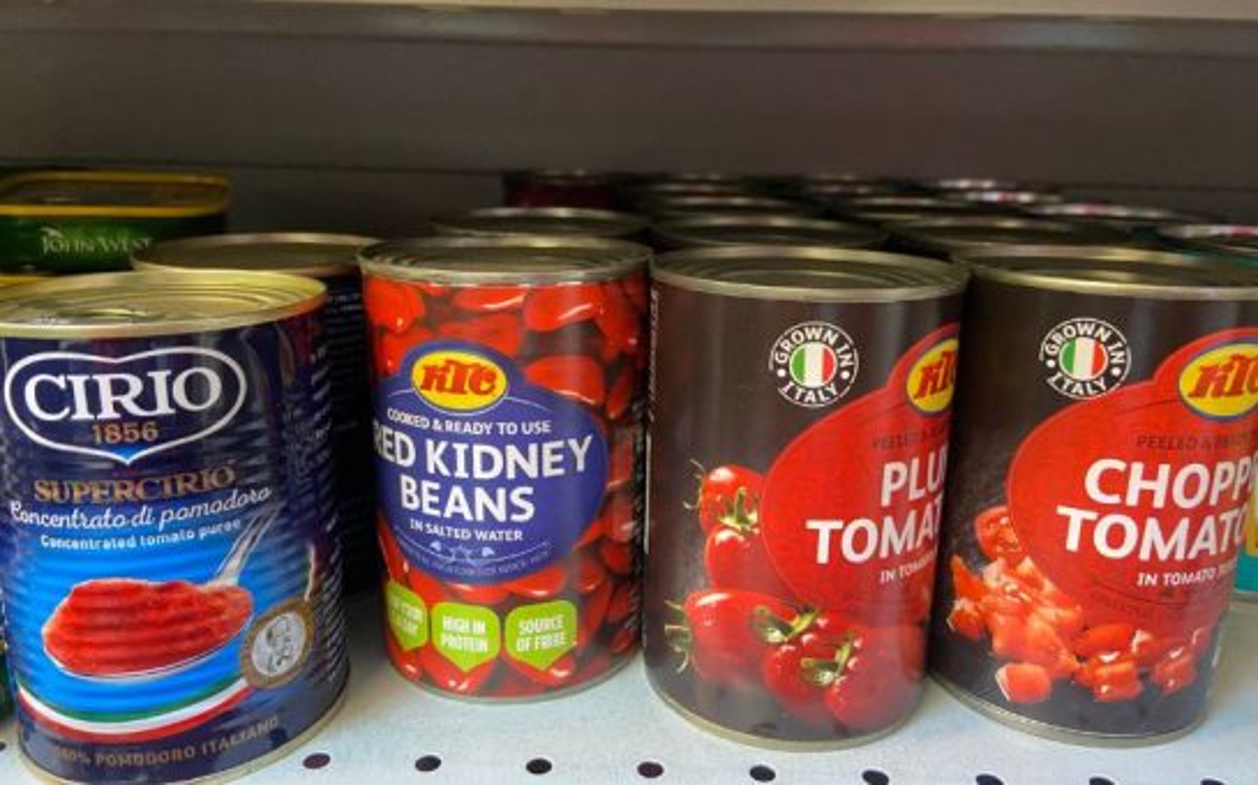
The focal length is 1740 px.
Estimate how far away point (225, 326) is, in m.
0.366
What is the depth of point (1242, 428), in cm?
39.5
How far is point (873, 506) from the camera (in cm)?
39.4
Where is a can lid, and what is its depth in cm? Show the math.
Position in the image: (809, 273)
Opposite edges: (652, 268), (963, 280)
Size in pixels = sqrt((963 - 652)^2 + (280 - 268)^2) = 311 px
Actual size ≈ 7.4 cm
Distance from the camera = focal length * actual size / size in pixels = 1740 * 7.4 / 311 = 41.4 cm
